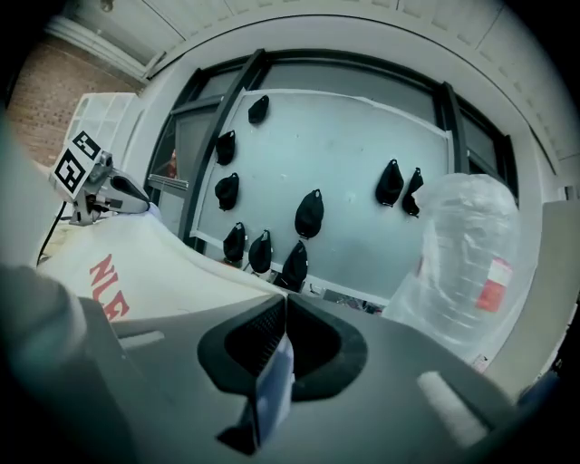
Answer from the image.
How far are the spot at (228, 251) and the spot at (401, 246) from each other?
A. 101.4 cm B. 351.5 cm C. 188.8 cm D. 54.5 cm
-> A. 101.4 cm
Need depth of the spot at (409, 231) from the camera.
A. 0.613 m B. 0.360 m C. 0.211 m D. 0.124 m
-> A. 0.613 m
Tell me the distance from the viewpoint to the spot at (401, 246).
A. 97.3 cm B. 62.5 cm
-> B. 62.5 cm
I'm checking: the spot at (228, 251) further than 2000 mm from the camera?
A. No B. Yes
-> A. No
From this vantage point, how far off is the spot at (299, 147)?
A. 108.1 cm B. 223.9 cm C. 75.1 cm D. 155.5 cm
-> C. 75.1 cm
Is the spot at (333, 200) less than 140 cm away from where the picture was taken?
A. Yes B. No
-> A. Yes
